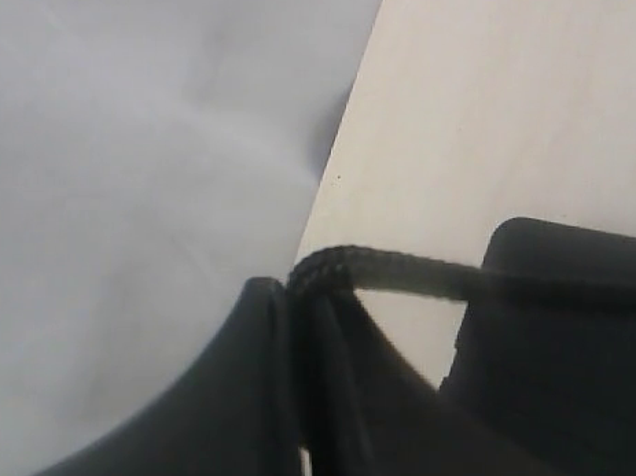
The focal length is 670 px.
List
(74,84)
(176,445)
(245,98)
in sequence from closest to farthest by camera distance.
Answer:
(176,445), (74,84), (245,98)

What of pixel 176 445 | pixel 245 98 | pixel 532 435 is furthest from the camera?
pixel 245 98

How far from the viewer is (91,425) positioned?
0.423 metres

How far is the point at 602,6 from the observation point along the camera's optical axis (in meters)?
0.361

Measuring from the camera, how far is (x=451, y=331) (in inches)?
14.44

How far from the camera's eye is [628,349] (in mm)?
233

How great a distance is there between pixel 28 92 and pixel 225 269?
0.169 meters

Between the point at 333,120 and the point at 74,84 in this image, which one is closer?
the point at 74,84

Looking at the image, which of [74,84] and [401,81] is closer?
[74,84]

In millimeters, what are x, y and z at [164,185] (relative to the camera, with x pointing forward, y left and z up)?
(428, 98, 33)

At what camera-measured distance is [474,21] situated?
1.422 feet

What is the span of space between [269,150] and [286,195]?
3.5 cm

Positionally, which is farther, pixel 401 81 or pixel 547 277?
pixel 401 81

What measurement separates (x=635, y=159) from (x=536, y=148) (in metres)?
0.055

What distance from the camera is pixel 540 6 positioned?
15.55 inches

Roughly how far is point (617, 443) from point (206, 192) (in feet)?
0.964

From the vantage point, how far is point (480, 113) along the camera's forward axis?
1.319 ft

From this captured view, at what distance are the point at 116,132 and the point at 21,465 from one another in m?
0.198

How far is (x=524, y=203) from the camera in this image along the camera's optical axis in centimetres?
35.7

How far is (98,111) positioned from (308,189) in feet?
0.535

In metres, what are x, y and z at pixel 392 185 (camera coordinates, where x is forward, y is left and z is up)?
(0.440, -0.048, 0.034)

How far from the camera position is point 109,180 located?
1.331 ft

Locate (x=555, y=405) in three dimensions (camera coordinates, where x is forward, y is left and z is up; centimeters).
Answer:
(24.5, -8.3, -5.8)
